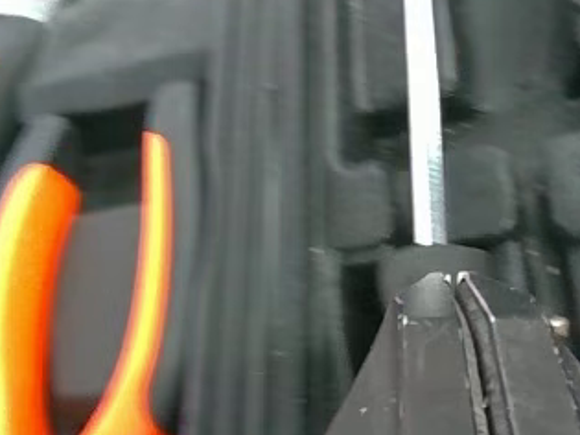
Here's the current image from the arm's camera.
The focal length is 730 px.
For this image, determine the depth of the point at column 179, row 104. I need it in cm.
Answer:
16.1 cm
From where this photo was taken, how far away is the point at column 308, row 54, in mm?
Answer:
159 mm
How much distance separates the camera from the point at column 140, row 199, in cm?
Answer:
16.7 cm
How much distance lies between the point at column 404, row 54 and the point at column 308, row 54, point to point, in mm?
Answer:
20 mm
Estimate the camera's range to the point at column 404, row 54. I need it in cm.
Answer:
15.6 cm
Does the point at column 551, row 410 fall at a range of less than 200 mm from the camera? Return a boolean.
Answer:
true
